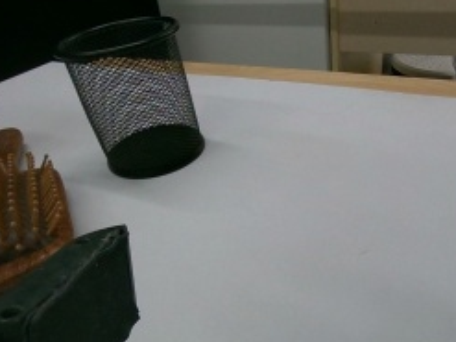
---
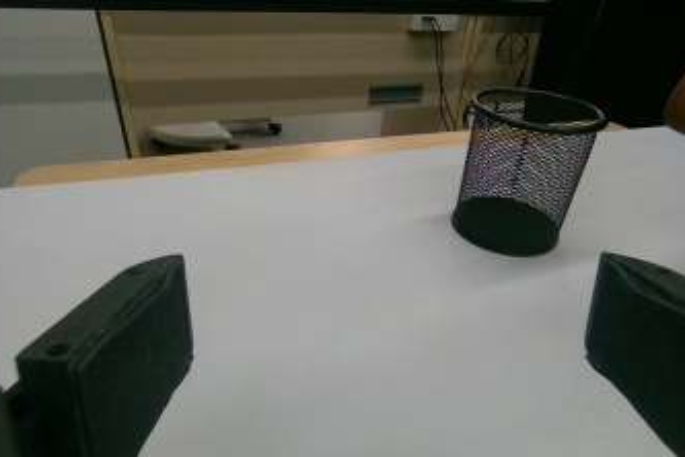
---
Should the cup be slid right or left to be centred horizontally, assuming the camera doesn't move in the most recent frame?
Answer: left
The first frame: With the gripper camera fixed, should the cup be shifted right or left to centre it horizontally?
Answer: right
